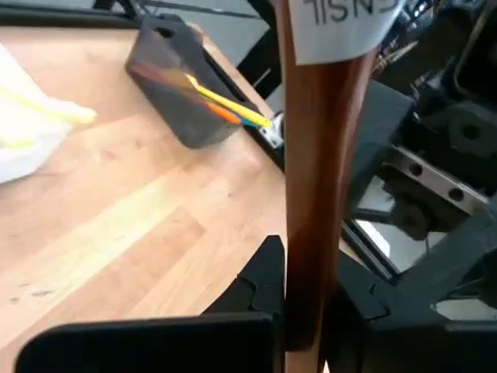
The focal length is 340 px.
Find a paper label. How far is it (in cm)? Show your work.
Pixel: (341, 27)
Edges: (292, 32), (387, 32)
Size in the image = 387 - 292 = 95 px
Actual size ≈ 1.5 cm
Depth = focal length · actual size / size in the image = 340 · 1.5 / 95 = 5.4 cm
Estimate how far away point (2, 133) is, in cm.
22.7
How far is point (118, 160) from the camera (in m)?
0.40
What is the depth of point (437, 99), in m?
0.15
